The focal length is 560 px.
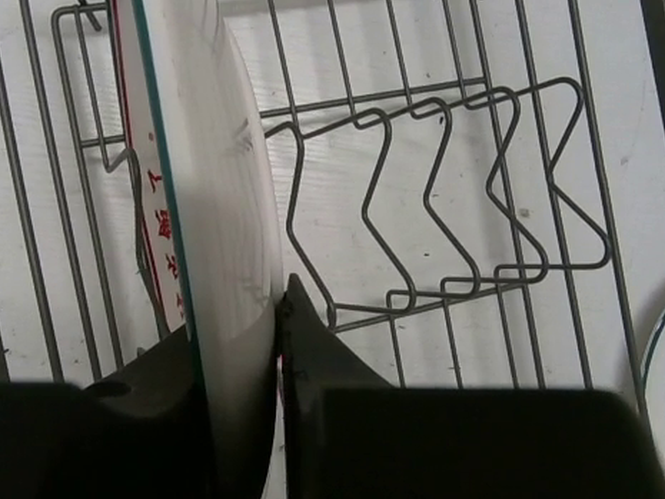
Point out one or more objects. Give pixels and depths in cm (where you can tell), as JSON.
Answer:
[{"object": "dish rack", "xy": [401, 92], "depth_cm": 30.5}, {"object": "upright plate", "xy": [193, 160]}]

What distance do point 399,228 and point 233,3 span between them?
0.483 ft

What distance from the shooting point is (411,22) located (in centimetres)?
30.7

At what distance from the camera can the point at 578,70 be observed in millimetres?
334

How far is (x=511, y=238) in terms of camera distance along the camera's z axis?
0.327m

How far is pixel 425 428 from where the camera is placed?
0.033 m

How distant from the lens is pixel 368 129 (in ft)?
0.991

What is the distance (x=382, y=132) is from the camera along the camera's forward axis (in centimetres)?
30.4

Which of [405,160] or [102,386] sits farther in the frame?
[405,160]

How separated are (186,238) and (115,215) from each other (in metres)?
0.209

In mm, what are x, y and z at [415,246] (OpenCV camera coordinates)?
(45, -2, 311)

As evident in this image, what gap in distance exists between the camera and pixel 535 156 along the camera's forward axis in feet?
1.082

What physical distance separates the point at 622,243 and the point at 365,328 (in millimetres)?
167

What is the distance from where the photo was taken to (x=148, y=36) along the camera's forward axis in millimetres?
76

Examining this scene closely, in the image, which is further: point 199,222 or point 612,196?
point 612,196

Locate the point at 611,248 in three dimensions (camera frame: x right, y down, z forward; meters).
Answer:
(0.163, -0.001, 0.340)

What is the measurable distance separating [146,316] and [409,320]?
139 mm

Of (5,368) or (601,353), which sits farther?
(601,353)
